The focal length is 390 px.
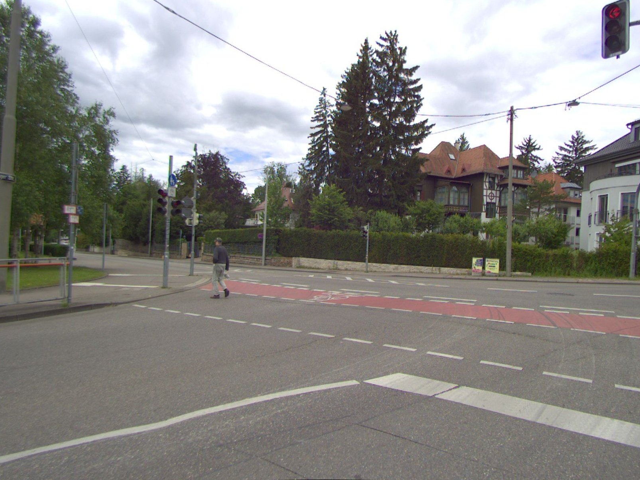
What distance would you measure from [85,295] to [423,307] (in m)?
8.44

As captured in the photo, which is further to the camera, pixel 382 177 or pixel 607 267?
pixel 382 177

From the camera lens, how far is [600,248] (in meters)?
23.4

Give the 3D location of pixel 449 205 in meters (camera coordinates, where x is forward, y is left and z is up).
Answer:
(51.30, -16.93, 4.39)

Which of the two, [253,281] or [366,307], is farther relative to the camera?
[253,281]

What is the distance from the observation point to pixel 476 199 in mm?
50885

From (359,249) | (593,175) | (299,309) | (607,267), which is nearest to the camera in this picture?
(299,309)

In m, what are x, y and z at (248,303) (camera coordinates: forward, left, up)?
(9.62, 1.74, -1.49)

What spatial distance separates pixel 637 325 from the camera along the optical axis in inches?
280

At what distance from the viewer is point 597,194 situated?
109 ft

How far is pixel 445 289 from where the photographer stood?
12.7 meters

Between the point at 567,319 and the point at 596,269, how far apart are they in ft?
64.6

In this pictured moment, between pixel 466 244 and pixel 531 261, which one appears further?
pixel 466 244

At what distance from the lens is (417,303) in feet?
31.9

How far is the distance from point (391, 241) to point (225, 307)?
20926 mm

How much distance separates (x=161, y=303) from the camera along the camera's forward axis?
32.2 feet

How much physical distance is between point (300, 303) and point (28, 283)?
28.9 ft

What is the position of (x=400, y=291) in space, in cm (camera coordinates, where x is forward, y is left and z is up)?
(1209, -247, -152)

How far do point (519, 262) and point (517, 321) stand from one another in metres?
19.6

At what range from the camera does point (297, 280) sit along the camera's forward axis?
1552cm

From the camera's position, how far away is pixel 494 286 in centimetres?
1414

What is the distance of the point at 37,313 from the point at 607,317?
11.9m

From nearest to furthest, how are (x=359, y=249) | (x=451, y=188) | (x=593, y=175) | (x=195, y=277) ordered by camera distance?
(x=195, y=277)
(x=359, y=249)
(x=593, y=175)
(x=451, y=188)
